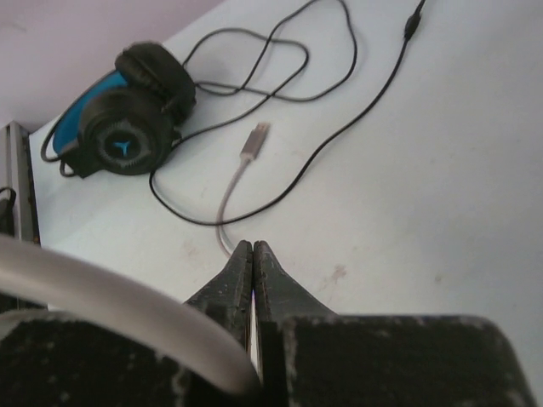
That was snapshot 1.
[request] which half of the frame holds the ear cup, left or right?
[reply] left
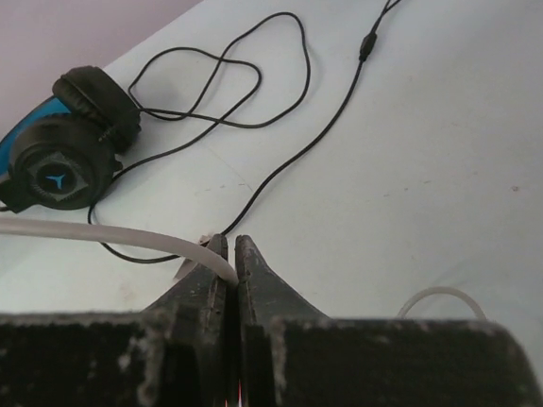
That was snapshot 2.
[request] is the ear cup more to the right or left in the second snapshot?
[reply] left
